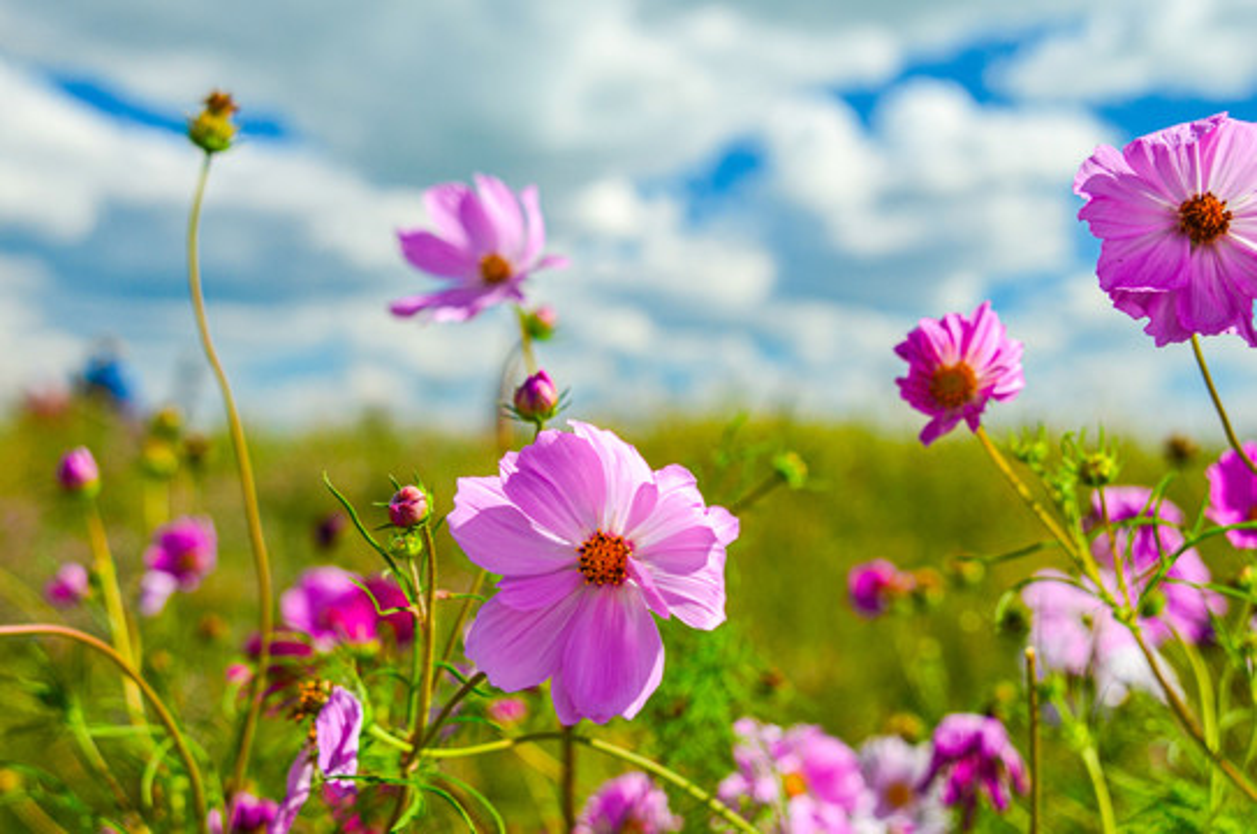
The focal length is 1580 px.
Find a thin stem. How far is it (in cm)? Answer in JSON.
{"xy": [244, 483], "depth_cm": 40.5}
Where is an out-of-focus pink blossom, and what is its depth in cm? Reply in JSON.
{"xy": [475, 249], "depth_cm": 52.8}
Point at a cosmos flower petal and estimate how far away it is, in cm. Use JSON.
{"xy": [612, 654], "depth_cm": 34.3}
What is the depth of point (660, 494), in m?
0.342
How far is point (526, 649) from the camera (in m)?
0.341
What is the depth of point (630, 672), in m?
0.340
